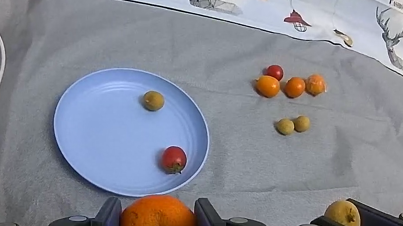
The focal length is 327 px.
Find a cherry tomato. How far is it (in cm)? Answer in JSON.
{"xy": [173, 159], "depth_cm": 37.7}
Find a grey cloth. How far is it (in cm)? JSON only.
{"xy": [257, 166], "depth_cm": 42.7}
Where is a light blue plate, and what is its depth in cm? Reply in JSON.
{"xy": [99, 140], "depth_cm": 38.9}
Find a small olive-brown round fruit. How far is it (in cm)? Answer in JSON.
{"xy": [153, 100], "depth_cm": 42.8}
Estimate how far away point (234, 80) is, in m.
0.52
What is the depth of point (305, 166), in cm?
44.6
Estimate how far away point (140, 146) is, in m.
0.40
